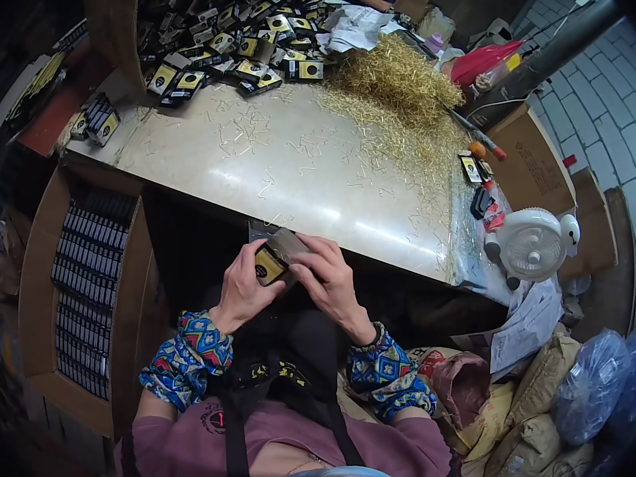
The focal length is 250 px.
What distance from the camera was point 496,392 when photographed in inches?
27.16

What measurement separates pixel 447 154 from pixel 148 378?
860 mm

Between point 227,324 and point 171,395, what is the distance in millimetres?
150

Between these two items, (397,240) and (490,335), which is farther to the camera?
(490,335)

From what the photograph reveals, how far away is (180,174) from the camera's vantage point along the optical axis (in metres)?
0.385

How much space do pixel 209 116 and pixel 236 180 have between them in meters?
0.173

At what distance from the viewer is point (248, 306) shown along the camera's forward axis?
1.120 feet

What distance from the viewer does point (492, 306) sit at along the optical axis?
2.434 feet

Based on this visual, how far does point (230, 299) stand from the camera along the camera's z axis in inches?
13.35

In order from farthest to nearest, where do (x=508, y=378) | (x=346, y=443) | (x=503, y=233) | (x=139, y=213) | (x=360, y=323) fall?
1. (x=508, y=378)
2. (x=503, y=233)
3. (x=139, y=213)
4. (x=360, y=323)
5. (x=346, y=443)

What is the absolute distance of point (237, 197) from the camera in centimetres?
40.8

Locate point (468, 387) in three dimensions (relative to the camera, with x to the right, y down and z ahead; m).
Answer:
(0.635, 0.637, 0.744)

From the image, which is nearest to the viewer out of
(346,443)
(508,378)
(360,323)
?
(346,443)

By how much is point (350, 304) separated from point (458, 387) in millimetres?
900

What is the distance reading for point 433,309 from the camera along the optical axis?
3.147 feet

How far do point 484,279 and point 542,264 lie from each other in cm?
22.4

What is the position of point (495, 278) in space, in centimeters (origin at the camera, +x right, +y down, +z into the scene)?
(49.9, 11.7, 55.1)

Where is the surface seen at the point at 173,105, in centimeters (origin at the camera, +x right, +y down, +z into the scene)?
(-31.2, -28.2, 40.0)

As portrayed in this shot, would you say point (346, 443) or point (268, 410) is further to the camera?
point (268, 410)

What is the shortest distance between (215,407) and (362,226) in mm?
399

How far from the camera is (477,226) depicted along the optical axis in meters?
0.592

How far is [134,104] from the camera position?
1.245ft

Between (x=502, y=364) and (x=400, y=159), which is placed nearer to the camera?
(x=400, y=159)
